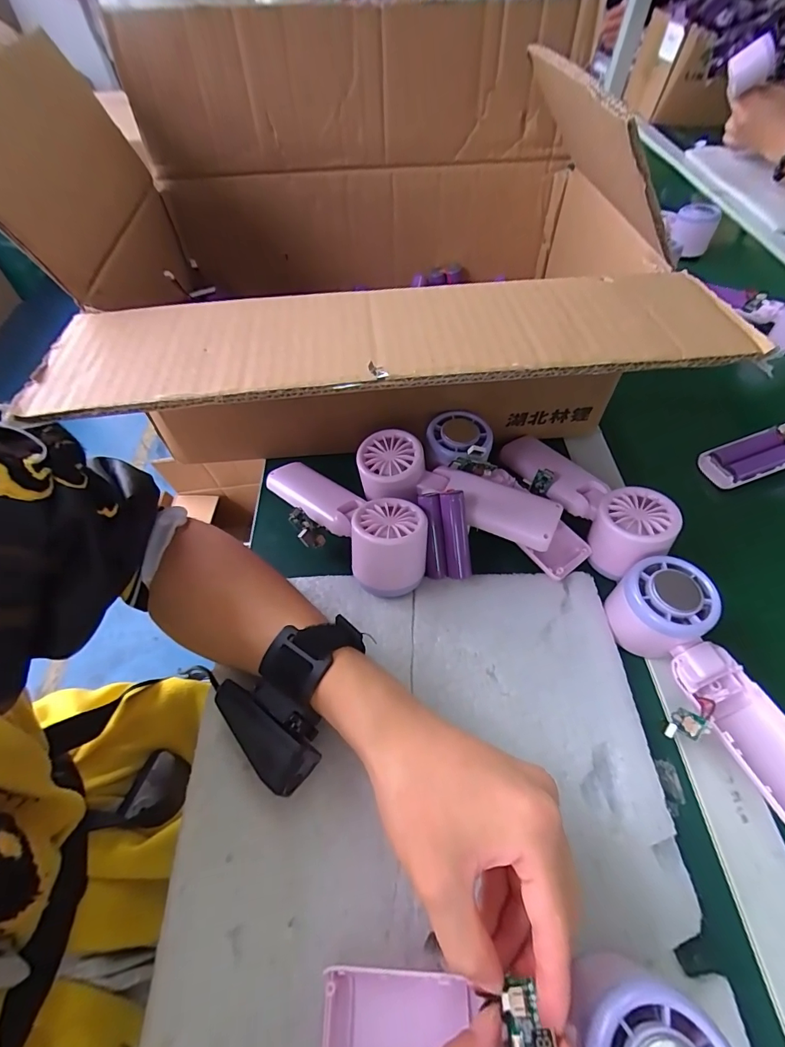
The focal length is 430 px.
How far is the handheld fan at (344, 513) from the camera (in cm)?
34.6
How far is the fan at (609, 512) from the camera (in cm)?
36.7
